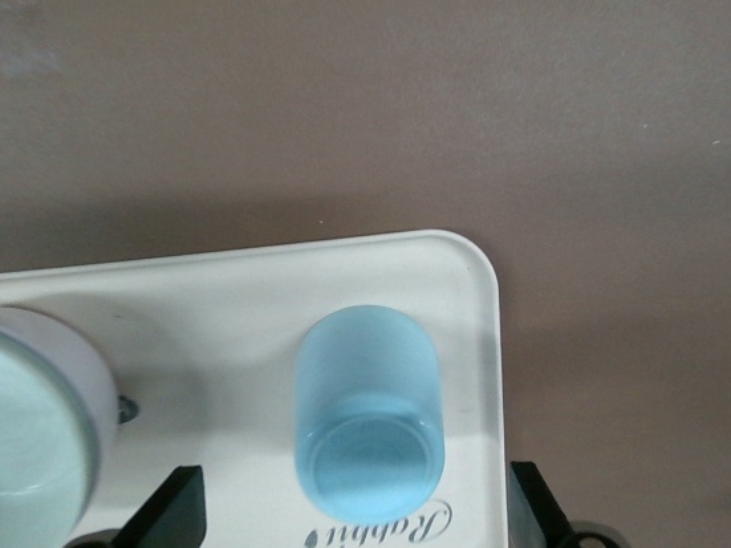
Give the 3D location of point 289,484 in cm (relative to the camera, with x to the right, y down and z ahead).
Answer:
(-4.1, 11.5, 28.1)

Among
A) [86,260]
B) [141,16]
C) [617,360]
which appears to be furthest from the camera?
[617,360]

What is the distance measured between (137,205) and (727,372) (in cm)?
32.4

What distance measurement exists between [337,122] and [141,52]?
0.090m

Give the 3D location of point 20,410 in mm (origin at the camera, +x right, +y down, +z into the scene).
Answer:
(-163, 65, 249)

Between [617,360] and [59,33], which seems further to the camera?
[617,360]

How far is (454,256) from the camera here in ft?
0.835

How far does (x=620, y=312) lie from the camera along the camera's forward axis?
0.266 m

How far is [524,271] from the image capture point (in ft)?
0.849

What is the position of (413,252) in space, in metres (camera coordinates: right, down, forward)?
(0.024, -0.010, 0.254)

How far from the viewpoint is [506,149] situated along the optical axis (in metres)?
0.245

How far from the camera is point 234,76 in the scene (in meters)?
0.233

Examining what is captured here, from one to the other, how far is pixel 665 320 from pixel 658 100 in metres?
0.114

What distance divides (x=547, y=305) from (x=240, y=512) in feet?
0.658

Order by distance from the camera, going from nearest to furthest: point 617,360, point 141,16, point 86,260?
point 141,16, point 86,260, point 617,360

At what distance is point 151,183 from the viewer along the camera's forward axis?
0.243m

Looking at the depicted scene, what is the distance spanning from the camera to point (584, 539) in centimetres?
10.4

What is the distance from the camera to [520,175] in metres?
0.248

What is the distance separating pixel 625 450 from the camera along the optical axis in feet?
0.936

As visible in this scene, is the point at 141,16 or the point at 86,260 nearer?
the point at 141,16

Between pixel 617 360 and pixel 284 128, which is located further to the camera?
pixel 617 360

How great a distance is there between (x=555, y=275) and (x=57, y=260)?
0.799 feet

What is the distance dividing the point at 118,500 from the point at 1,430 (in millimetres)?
68
